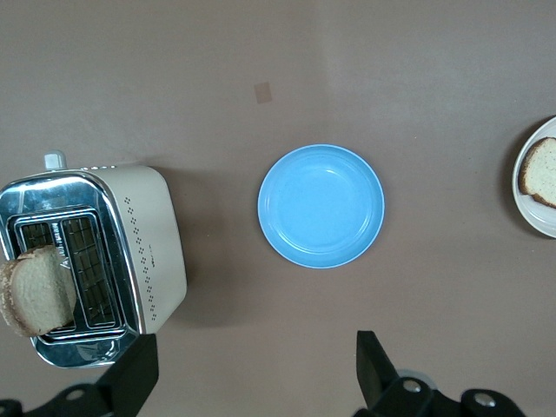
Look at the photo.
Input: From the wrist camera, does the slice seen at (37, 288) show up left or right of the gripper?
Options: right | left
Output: left
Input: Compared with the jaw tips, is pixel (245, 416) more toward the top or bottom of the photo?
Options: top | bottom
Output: bottom
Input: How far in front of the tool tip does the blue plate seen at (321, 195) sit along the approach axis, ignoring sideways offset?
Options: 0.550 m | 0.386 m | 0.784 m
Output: 0.386 m
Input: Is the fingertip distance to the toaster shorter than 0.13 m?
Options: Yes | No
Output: No
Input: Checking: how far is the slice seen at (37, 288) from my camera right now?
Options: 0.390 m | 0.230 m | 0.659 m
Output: 0.390 m
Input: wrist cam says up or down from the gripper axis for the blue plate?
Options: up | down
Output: up
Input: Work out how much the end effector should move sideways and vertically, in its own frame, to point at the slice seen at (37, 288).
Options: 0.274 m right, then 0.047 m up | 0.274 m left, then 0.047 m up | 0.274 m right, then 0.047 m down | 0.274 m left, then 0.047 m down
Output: 0.274 m left, then 0.047 m down
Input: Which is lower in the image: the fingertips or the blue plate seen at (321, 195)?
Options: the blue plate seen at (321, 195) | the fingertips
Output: the fingertips
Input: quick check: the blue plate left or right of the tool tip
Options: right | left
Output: right
